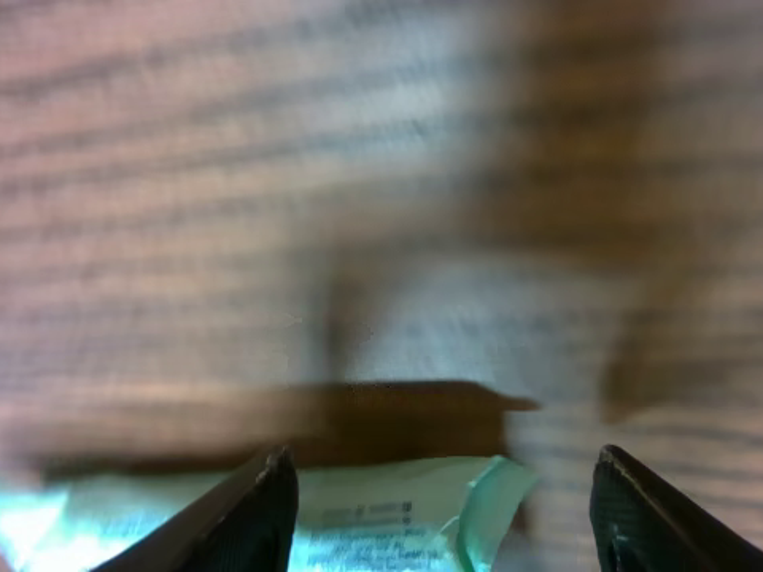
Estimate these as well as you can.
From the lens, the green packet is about 10 cm away.
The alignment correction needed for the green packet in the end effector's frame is 0 cm left and 1 cm down.
